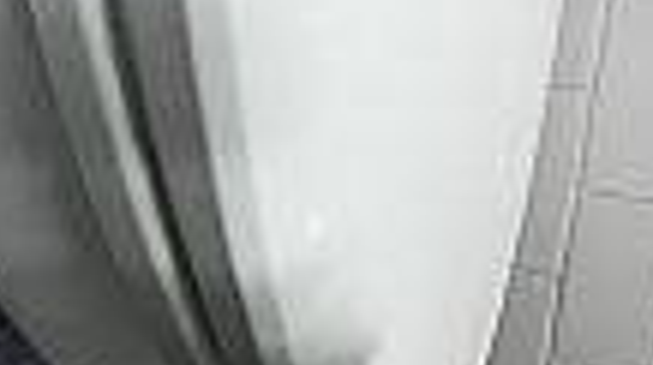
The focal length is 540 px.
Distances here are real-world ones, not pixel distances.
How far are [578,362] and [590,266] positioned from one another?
0.092 m

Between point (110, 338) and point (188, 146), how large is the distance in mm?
79

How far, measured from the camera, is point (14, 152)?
115 millimetres

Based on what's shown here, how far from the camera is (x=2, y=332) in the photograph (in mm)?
536

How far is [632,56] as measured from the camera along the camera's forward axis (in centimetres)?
41.1

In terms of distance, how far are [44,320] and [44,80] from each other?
7.9 cm

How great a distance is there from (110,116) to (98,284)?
0.183ft

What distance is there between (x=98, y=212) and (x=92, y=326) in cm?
5.2

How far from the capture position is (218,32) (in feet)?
0.299

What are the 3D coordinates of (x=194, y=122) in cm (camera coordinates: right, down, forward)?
(-2.4, -1.1, 9.6)

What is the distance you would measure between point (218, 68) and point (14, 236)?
78mm

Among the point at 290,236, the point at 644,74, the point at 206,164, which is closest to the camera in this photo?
the point at 206,164

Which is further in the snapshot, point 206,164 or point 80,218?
point 80,218

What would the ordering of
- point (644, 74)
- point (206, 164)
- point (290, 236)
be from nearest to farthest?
point (206, 164) < point (290, 236) < point (644, 74)

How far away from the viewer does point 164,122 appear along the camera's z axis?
0.319 feet

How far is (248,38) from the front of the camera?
0.097m

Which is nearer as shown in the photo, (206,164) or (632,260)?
(206,164)

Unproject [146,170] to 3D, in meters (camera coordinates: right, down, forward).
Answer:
(-0.036, -0.002, 0.104)

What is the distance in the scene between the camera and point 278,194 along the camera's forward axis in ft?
0.371

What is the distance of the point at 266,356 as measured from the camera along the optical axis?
4.86 inches

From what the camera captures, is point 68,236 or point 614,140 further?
point 614,140

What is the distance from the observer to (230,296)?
114mm

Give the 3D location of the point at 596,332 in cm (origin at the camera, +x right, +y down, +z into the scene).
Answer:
(22.5, 12.7, 47.2)
